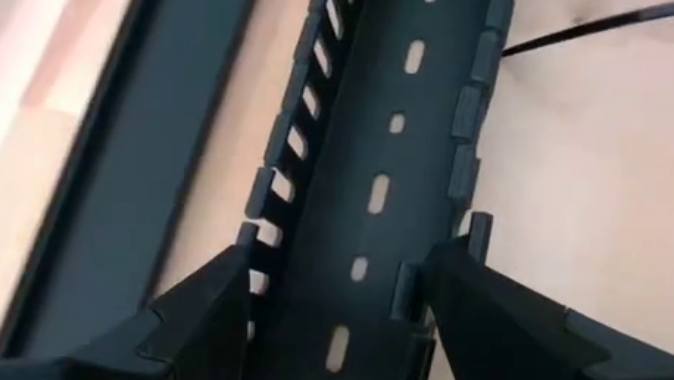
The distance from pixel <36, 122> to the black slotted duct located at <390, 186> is 13.4 cm.
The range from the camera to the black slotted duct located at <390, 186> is 12.3 cm.
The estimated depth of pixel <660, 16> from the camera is 13.7 cm.
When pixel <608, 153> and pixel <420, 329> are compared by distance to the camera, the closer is pixel <420, 329>.
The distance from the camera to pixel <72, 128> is 16.3 cm.
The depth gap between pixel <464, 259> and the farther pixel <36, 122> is 6.6 cm.
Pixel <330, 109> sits 13.1 cm from the camera.
